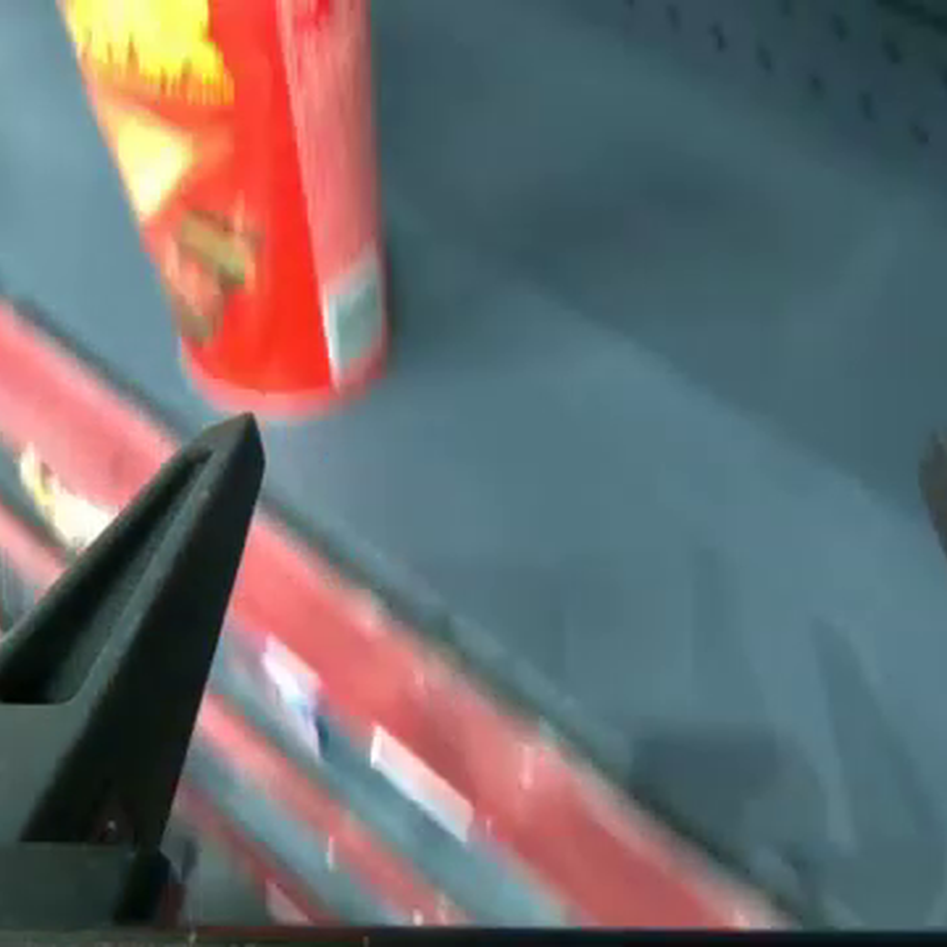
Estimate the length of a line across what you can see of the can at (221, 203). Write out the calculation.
True span: about 6.2 cm
Endpoints: (131, 209), (378, 195)
Span in pixels = sqrt((378 - 131)^2 + (209 - 195)^2) = 247 px
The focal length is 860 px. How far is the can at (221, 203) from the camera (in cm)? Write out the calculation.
Depth = focal length * true span / span in pixels = 860 * 6.2 / 247 = 21.6 cm
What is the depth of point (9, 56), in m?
0.35
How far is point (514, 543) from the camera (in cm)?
26.2
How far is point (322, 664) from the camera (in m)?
0.27
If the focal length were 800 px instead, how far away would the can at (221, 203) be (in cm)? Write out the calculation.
Depth = focal length * true span / span in pixels = 800 * 6.2 / 247 = 20.1 cm
